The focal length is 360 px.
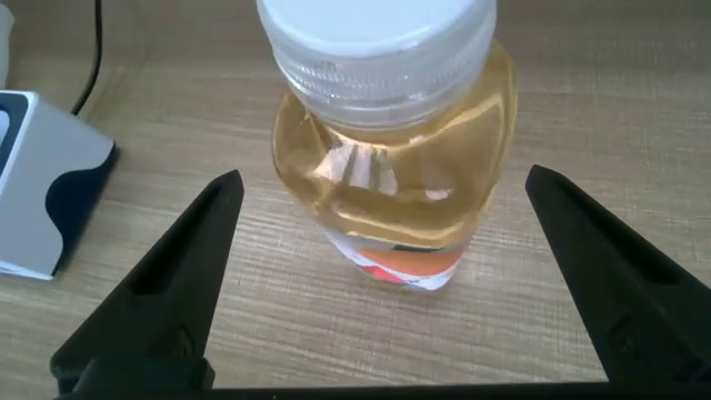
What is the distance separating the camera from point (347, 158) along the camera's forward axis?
7.9 centimetres

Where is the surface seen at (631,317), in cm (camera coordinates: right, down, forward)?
(5.6, 2.4, 7.2)

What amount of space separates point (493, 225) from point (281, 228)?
132 millimetres

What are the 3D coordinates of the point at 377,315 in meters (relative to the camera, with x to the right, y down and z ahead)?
(0.013, 0.067, 0.206)

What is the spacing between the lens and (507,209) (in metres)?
0.218

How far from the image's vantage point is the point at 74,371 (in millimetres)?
61

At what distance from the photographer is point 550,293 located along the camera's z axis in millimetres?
195

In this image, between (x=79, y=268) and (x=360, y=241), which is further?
(x=79, y=268)

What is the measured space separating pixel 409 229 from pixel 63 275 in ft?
0.902

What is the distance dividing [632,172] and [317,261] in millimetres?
197

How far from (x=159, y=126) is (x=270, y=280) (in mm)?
169

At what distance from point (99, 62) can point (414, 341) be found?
0.335 meters

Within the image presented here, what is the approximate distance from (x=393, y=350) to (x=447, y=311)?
0.119 feet

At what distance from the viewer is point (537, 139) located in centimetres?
23.3

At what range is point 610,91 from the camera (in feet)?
0.782

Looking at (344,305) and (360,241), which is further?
(344,305)

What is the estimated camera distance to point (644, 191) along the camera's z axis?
0.208 m

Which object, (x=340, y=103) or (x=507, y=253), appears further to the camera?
(x=507, y=253)

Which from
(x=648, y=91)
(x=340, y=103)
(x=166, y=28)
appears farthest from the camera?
(x=166, y=28)

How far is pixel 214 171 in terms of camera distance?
0.871 ft

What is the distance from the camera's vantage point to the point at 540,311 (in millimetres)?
193

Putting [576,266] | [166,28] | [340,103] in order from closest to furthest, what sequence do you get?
[340,103], [576,266], [166,28]

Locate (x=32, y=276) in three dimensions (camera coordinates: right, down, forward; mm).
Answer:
(-213, 52, 238)
